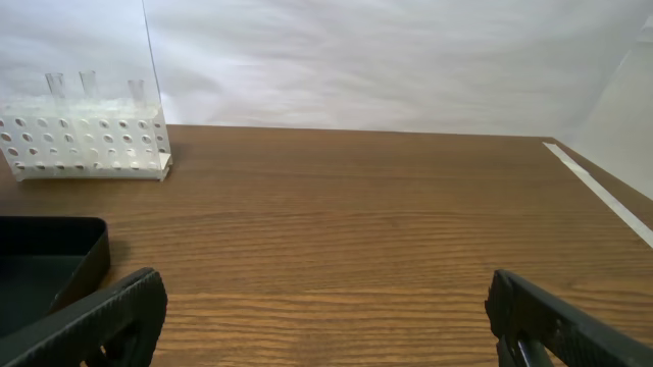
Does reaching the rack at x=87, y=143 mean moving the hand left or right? Left, judging by the image.
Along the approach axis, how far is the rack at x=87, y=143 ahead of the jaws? The rack at x=87, y=143 is 0.285 metres ahead.
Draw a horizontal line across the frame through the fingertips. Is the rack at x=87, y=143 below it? No.
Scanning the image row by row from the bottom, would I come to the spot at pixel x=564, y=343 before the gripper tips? Yes.
